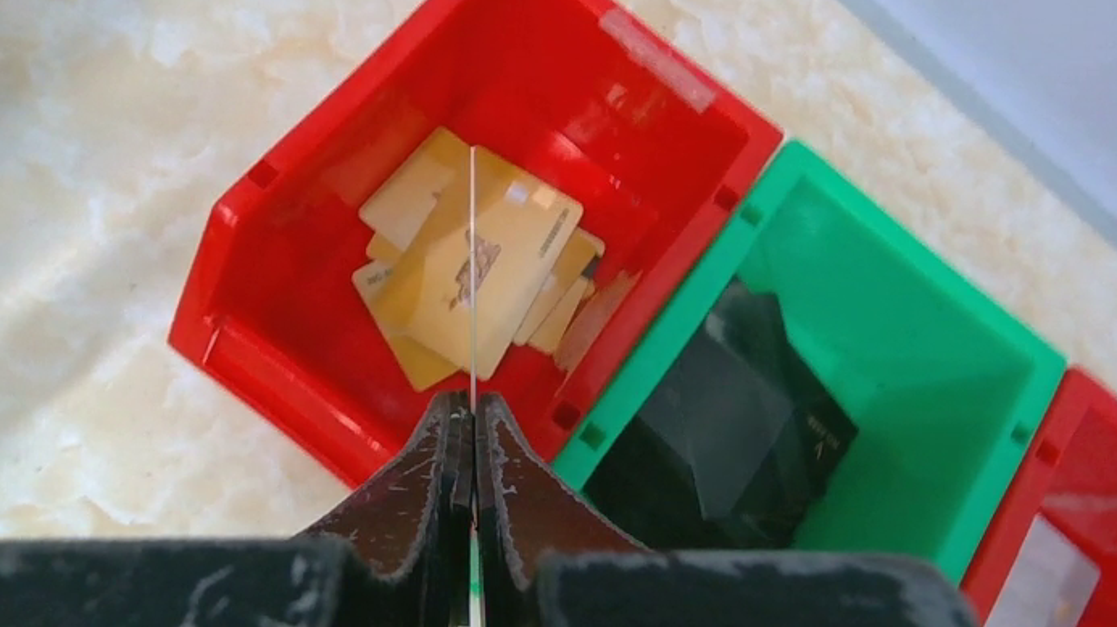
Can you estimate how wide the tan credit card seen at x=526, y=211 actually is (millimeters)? Best guess: 53 mm.
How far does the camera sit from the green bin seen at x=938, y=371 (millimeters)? That's 258 mm.
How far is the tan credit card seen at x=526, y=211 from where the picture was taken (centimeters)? I'd say 29.0 cm.
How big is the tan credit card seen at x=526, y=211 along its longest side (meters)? Estimated 0.084 m.
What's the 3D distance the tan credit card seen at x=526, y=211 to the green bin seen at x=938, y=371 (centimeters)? My estimate is 16.8 cm.
